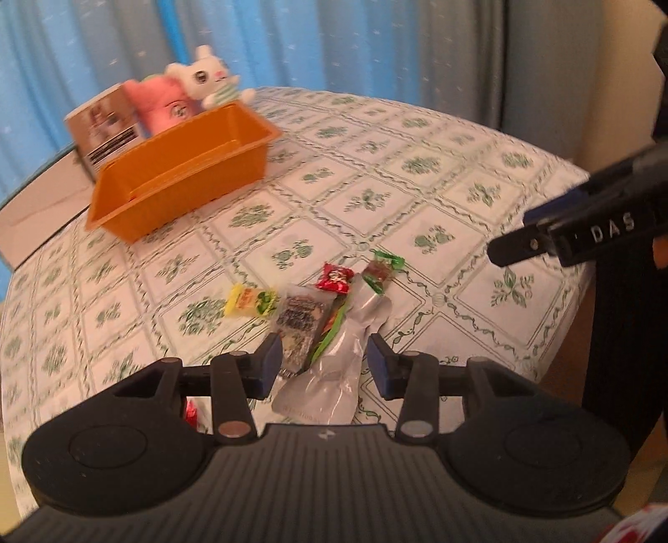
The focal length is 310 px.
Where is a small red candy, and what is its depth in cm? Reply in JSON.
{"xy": [335, 277], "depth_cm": 24.2}
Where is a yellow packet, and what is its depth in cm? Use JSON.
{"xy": [244, 300], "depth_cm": 25.3}
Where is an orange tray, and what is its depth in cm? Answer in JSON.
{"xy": [154, 191], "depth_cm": 31.2}
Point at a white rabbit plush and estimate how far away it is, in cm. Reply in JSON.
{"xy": [207, 79], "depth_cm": 51.9}
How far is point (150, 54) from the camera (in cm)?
55.6
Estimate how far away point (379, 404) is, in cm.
18.9
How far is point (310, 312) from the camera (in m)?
0.223
